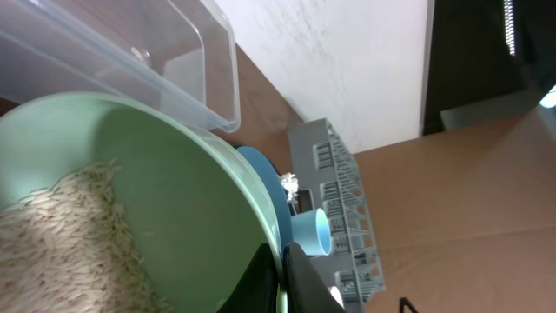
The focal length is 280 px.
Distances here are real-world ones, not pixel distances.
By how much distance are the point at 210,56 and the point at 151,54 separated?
0.233ft

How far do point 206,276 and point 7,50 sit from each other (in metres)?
0.15

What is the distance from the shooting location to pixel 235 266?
0.12 m

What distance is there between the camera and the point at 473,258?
968 millimetres

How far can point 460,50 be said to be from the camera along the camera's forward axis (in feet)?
2.26

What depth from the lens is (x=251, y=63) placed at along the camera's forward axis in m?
0.60

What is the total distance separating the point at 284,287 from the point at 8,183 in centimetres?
10.2

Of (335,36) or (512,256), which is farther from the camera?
(512,256)

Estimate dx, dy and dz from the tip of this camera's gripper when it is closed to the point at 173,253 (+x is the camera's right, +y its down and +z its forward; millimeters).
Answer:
(-47, 9, 30)

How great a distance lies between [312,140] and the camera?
684 mm

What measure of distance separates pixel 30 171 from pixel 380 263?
3.837 ft

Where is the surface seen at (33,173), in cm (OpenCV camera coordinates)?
(-9.0, 0.6, 10.2)

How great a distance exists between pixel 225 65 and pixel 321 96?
0.53 meters

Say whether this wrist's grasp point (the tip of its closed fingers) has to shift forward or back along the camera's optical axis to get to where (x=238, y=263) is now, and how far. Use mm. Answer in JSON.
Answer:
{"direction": "forward", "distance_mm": 21}

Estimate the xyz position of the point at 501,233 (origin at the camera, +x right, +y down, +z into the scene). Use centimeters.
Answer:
(75.8, 26.2, 95.6)

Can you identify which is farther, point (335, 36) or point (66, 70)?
point (335, 36)

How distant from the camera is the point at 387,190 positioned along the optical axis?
1.16 m

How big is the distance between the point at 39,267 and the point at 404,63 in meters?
0.76

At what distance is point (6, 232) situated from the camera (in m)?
0.10

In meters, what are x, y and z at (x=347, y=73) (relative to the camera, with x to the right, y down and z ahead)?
(0.165, -0.205, 0.692)

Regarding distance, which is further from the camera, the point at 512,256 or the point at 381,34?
the point at 512,256

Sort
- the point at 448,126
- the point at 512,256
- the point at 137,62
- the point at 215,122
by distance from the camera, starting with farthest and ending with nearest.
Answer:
the point at 448,126 → the point at 512,256 → the point at 215,122 → the point at 137,62

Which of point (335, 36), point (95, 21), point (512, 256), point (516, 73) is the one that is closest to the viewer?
point (95, 21)

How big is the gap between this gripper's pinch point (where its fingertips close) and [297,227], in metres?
0.37

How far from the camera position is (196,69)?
0.28m

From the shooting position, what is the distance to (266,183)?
429mm

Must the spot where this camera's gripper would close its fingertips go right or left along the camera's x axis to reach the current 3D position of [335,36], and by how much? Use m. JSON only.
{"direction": "right", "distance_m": 0.112}
